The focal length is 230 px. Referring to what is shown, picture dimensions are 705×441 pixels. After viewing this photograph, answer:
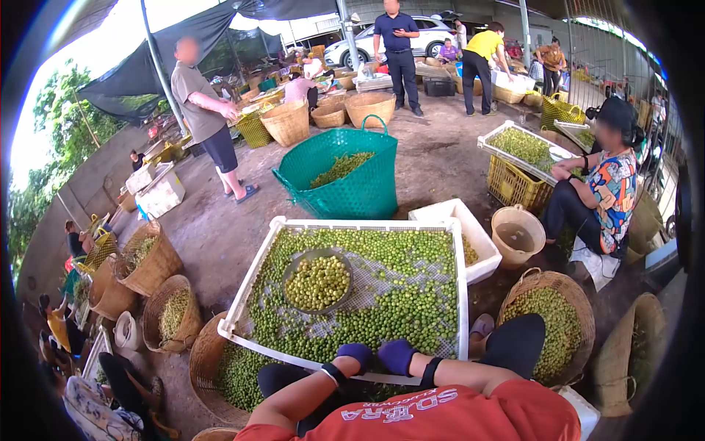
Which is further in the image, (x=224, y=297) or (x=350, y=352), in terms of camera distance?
(x=224, y=297)

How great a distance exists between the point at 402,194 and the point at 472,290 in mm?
820

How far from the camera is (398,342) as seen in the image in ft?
1.630

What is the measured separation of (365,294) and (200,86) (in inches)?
67.92

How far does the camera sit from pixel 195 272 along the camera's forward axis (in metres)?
1.361

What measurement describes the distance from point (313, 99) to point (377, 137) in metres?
1.980

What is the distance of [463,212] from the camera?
111.3cm

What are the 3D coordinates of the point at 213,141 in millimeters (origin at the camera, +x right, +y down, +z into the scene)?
(-1074, -582, 1463)

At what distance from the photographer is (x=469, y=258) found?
3.464 feet

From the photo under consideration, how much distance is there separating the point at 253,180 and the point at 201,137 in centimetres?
76.3

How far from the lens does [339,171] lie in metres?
1.473

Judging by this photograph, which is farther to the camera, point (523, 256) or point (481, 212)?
point (481, 212)

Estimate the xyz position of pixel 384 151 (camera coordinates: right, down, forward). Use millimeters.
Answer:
(172, -323, 1094)

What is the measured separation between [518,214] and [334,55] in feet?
22.207

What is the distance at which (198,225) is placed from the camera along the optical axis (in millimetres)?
1803

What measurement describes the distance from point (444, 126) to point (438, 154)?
681mm

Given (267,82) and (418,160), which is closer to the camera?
(418,160)

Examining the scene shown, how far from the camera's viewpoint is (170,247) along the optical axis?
4.230ft

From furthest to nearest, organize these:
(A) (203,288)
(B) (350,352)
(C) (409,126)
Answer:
(C) (409,126) > (A) (203,288) > (B) (350,352)

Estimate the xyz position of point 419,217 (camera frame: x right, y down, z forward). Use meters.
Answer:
(0.354, 0.010, 1.113)

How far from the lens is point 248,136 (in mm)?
2777

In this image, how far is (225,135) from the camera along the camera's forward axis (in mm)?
1519

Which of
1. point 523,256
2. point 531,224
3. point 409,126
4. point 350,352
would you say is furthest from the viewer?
point 409,126
